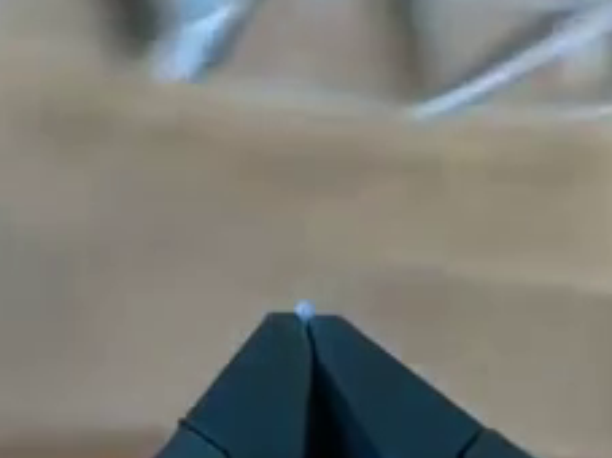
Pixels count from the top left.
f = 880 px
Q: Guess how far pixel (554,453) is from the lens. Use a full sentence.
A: Relative to the camera, pixel (554,453) sits at a depth of 23.1 cm.
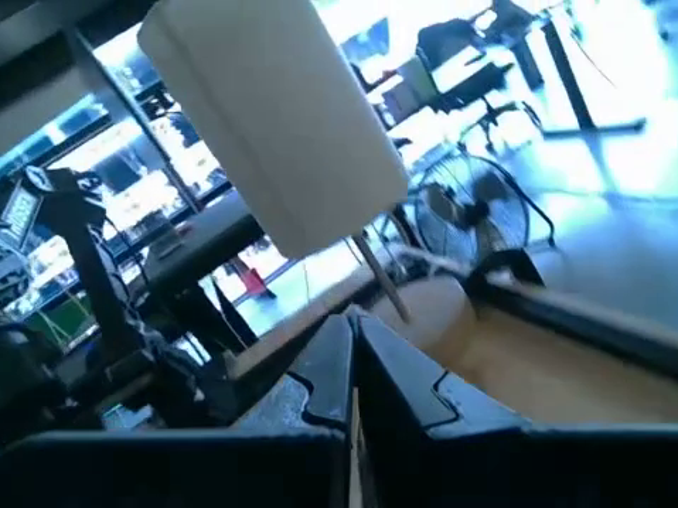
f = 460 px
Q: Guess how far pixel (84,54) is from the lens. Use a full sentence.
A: Relative to the camera, pixel (84,54) sits at a depth of 292.5 cm.
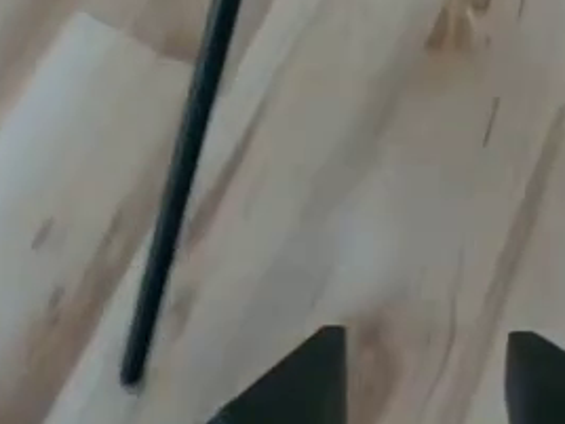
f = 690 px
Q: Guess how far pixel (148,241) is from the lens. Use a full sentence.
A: Relative to the camera, pixel (148,241) sits at a depth of 17.7 cm.
